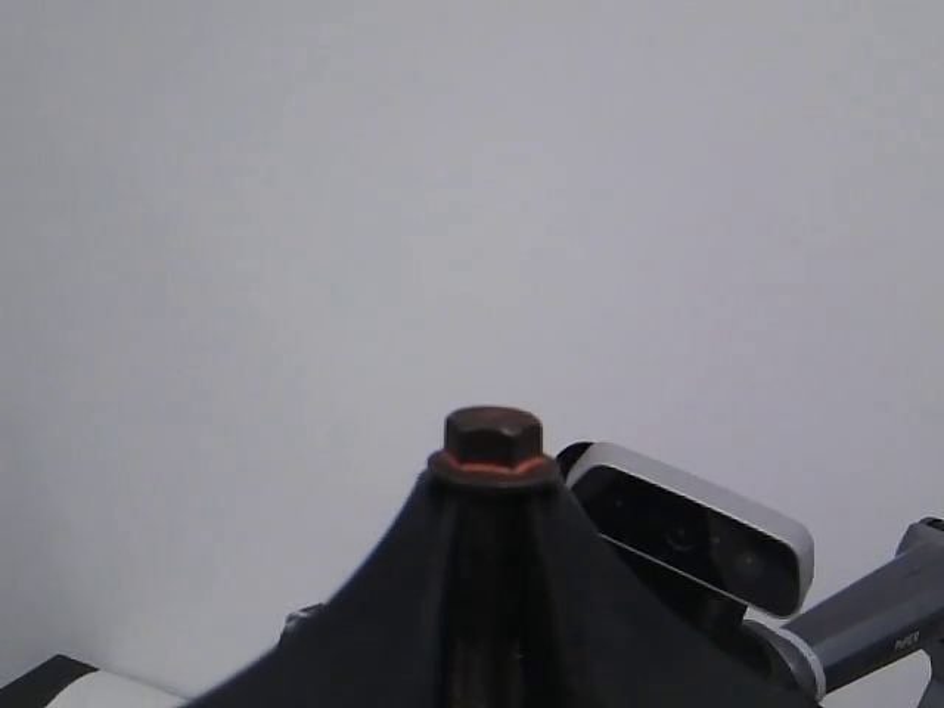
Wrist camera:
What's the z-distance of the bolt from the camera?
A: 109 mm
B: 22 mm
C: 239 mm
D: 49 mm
A: 109 mm
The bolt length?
15 mm
